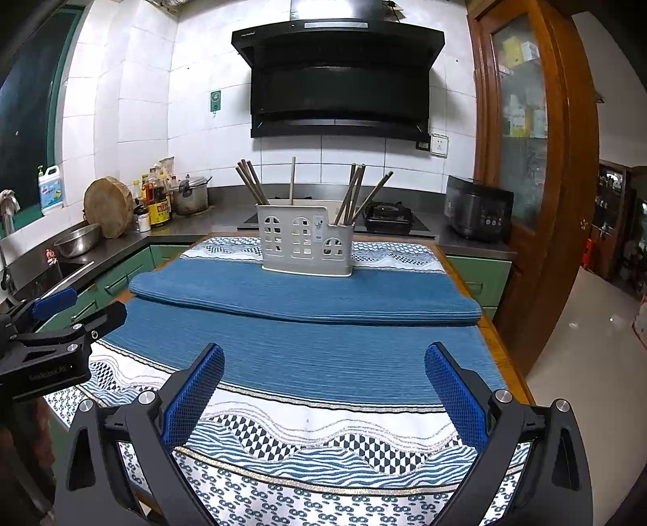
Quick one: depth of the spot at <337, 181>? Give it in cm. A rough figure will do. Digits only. 124
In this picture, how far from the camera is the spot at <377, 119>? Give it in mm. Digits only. 1023
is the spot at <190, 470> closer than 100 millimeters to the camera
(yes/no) No
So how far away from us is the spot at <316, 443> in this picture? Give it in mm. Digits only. 203
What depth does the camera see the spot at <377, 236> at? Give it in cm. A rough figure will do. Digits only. 83
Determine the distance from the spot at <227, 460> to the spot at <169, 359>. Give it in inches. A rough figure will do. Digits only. 7
